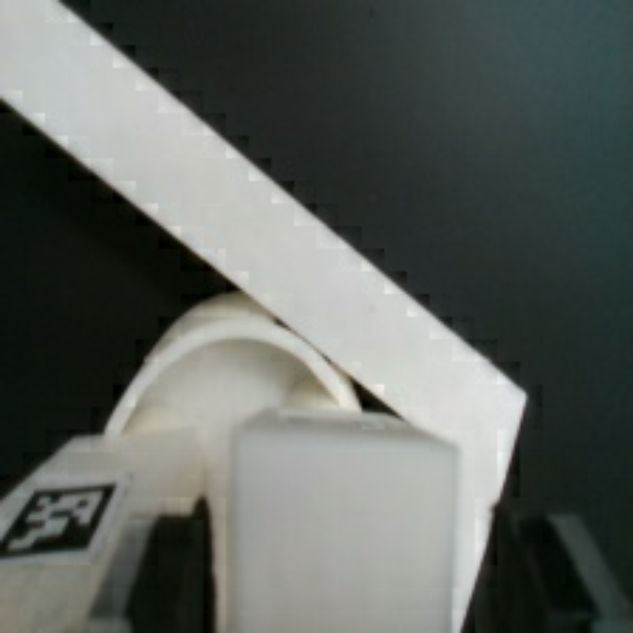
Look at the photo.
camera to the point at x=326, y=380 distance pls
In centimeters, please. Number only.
14
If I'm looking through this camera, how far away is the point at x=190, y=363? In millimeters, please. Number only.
150
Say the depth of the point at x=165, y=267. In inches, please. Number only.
6
